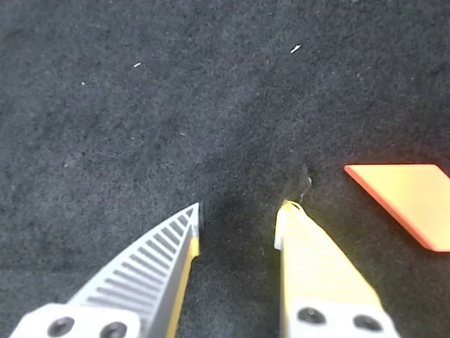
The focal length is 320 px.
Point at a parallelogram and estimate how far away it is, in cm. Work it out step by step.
Position in the image: (411, 201)
Edges: (391, 215), (437, 167)
Size in the image = sqrt((437 - 391)**2 + (215 - 167)**2) = 66 px
Physical size ~ 2.6 cm
Distance = focal length * physical size / size in the image = 320 * 2.6 / 66 = 12.6 cm
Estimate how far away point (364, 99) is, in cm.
13.3
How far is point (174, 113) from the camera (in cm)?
13.4
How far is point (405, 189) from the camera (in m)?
0.130
